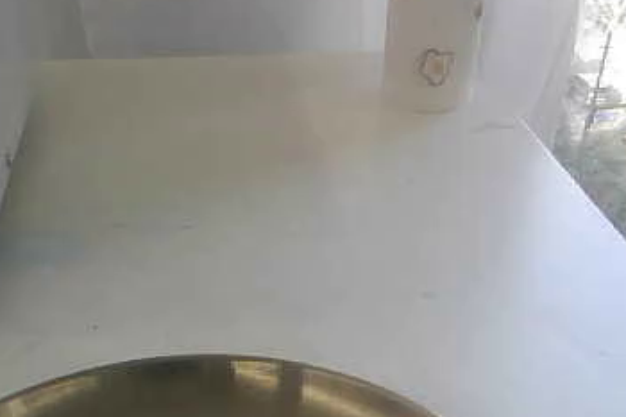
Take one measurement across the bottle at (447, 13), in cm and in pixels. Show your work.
True span ≈ 6.3 cm
Endpoints: (388, 8), (481, 16)
Span in pixels = √((481 - 388)² + (16 - 8)²) = 93 px
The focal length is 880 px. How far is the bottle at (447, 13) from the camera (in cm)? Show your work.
Depth = focal length × true span / span in pixels = 880 × 6.3 / 93 = 59.6 cm
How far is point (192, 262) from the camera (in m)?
0.480
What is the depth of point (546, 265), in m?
0.478
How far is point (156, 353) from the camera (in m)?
0.414
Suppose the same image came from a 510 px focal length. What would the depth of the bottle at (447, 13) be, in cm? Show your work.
Depth = focal length × true span / span in pixels = 510 × 6.3 / 93 = 34.5 cm
